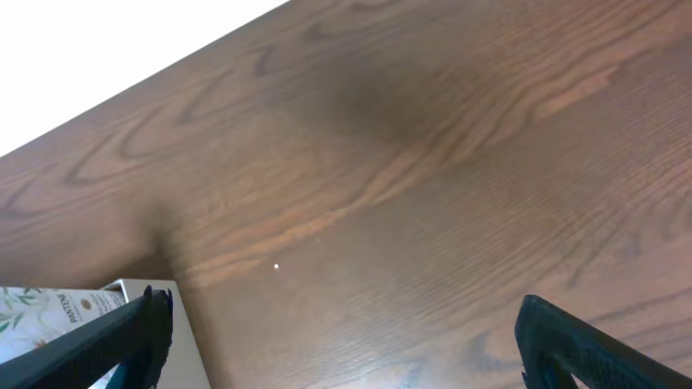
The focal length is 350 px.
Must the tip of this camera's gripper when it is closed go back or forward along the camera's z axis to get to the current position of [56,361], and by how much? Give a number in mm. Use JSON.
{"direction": "back", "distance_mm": 35}

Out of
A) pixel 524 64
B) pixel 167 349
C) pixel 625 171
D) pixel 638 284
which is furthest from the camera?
pixel 524 64

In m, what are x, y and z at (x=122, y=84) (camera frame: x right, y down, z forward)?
(-0.347, -0.171, 0.548)

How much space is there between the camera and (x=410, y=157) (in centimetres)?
43.8

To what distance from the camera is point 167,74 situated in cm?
54.6

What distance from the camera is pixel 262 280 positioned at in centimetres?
43.2

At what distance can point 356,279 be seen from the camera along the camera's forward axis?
1.349 ft

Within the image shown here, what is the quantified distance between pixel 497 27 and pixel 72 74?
599mm

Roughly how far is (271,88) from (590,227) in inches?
17.12

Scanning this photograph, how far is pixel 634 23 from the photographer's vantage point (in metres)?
0.429

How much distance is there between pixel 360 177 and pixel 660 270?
1.085ft

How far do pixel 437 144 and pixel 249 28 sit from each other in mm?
342

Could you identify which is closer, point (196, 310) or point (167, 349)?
point (167, 349)

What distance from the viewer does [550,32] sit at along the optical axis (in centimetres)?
44.7

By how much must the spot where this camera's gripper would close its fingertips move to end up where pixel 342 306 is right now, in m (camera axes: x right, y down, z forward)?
(0.000, 0.096, 0.311)

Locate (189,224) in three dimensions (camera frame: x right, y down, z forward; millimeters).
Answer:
(-206, 42, 470)

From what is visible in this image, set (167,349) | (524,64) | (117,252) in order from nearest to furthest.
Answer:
(167,349) → (524,64) → (117,252)

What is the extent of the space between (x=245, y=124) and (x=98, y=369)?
454 millimetres

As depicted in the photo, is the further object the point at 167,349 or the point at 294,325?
the point at 294,325

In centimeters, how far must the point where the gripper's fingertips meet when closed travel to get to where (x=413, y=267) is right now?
32.3

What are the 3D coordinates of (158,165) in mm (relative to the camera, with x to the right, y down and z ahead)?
(-266, -39, 503)

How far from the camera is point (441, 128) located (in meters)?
0.440

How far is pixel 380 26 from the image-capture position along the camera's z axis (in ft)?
1.631

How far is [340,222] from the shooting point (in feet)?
1.419

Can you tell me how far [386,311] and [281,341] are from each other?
12.8cm

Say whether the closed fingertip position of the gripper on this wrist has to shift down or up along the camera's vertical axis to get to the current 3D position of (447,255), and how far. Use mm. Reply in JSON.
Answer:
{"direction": "down", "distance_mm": 36}

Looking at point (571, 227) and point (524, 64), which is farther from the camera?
point (524, 64)
